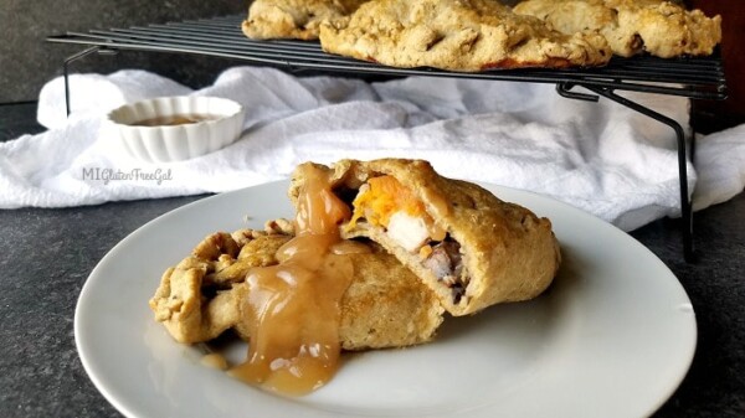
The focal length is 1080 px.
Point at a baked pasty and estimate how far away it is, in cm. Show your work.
Position in the image: (226, 292)
Endpoints: (162, 282), (442, 309)
Apparent size = sqrt((442 - 162)^2 + (309 - 282)^2) = 281 px
True size: about 11.6 cm
Distance = focal length * true size / apparent size = 1080 * 11.6 / 281 = 44.6 cm
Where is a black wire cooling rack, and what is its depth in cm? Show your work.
Position in the image: (316, 60)
Endpoints: (47, 40), (718, 99)
Apparent size = sqrt((718 - 47)^2 + (99 - 40)^2) = 674 px
True size: about 34.1 cm
Distance = focal length * true size / apparent size = 1080 * 34.1 / 674 = 54.6 cm
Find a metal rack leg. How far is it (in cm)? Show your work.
Position in the image: (681, 154)
Endpoints: (596, 86), (694, 261)
Apparent size = sqrt((694 - 596)^2 + (261 - 86)^2) = 201 px
True size: about 9.7 cm
Distance = focal length * true size / apparent size = 1080 * 9.7 / 201 = 52.1 cm
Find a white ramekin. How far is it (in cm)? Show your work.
Position in the image: (175, 134)
Endpoints: (107, 133), (242, 122)
Apparent size = sqrt((242 - 107)^2 + (133 - 122)^2) = 135 px
True size: about 7.8 cm
Distance = focal length * true size / apparent size = 1080 * 7.8 / 135 = 62.4 cm
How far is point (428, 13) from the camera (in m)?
0.540
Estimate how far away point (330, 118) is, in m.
0.674
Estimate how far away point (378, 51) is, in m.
0.541
